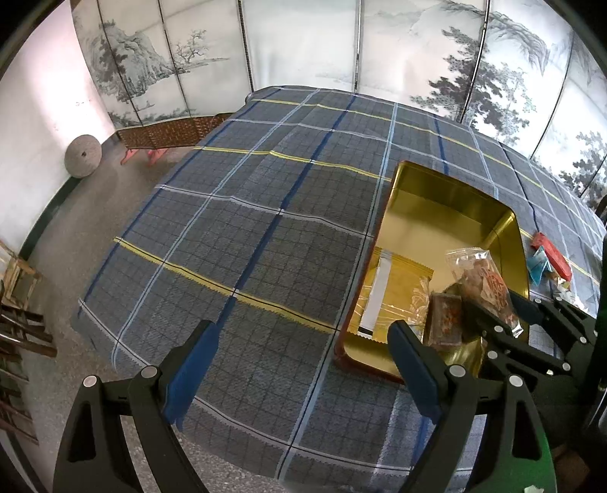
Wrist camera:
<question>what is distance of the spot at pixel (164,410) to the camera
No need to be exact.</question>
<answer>Depth: 5 cm.</answer>
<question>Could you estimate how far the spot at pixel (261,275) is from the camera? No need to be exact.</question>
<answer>Approximately 23 cm.</answer>
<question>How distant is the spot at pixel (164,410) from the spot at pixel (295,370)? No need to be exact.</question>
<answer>Estimated: 14 cm.</answer>
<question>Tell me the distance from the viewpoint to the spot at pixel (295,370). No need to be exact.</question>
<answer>I'd say 18 cm.</answer>
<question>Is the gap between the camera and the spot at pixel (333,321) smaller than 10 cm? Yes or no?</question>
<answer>no</answer>
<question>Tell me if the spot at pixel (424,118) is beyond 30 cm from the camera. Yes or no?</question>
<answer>yes</answer>
